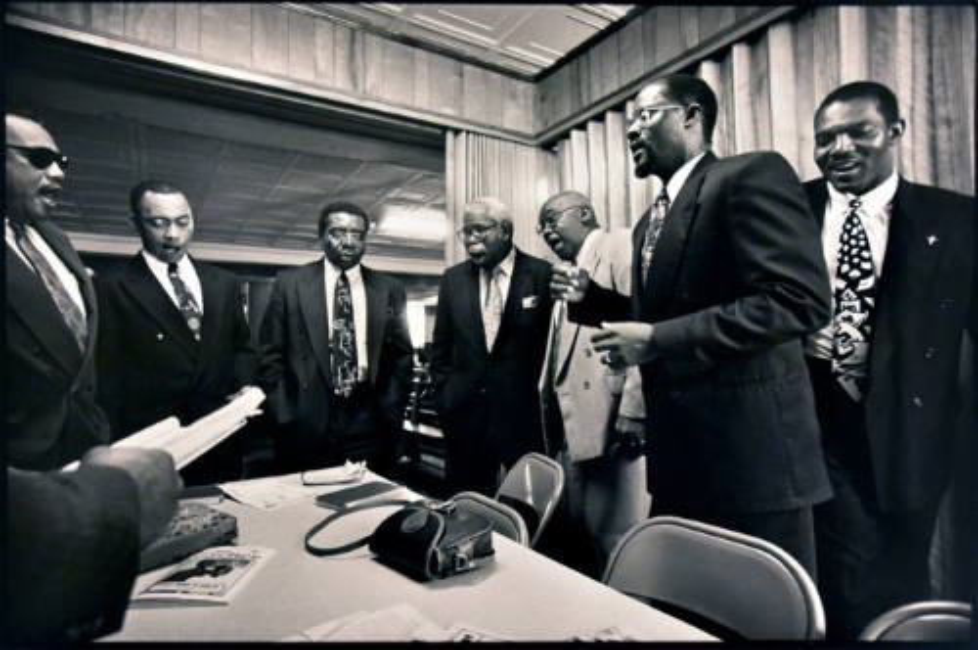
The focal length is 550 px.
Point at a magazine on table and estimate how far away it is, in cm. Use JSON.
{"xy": [208, 576], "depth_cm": 93.7}
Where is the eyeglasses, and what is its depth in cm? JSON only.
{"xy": [42, 157], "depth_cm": 94.7}
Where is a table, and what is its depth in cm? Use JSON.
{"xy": [380, 586], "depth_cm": 92.0}
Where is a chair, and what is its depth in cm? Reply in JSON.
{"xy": [716, 580], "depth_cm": 97.5}
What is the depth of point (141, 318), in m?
1.11
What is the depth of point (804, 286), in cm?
109.3
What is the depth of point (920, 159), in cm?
110.1
